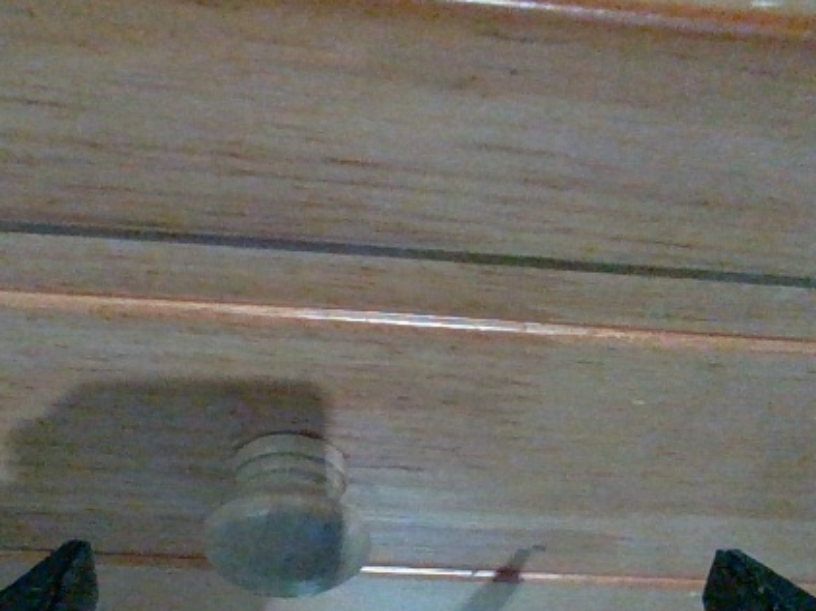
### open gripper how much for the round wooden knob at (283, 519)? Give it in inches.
0.7

